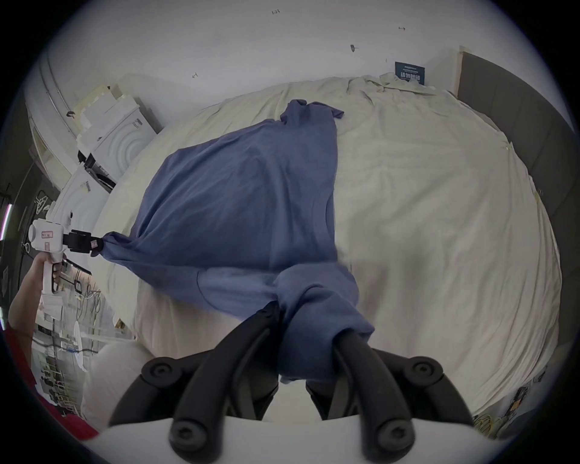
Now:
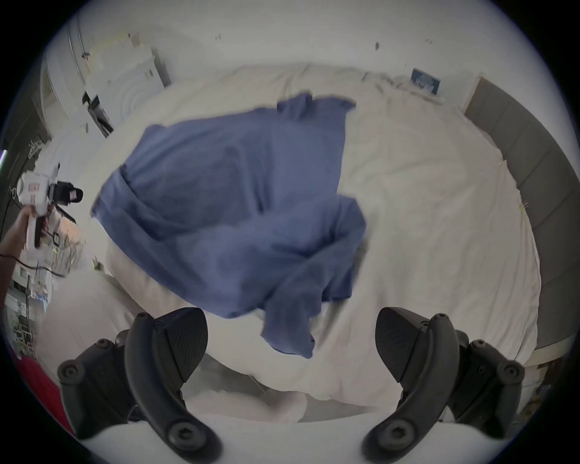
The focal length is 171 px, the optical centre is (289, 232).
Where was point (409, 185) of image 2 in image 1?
[420, 226]
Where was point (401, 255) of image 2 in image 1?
[413, 316]
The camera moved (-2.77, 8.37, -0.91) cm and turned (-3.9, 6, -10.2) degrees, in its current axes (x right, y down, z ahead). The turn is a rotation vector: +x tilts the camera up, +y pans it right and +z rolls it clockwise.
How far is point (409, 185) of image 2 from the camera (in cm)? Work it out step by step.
Match in image 1: (420, 226)
Lens distortion: too large to triangulate
Estimated depth: about 22.5 cm
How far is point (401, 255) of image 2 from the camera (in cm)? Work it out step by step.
Match in image 1: (413, 316)
Lens distortion: too large to triangulate
Estimated depth: about 18.4 cm
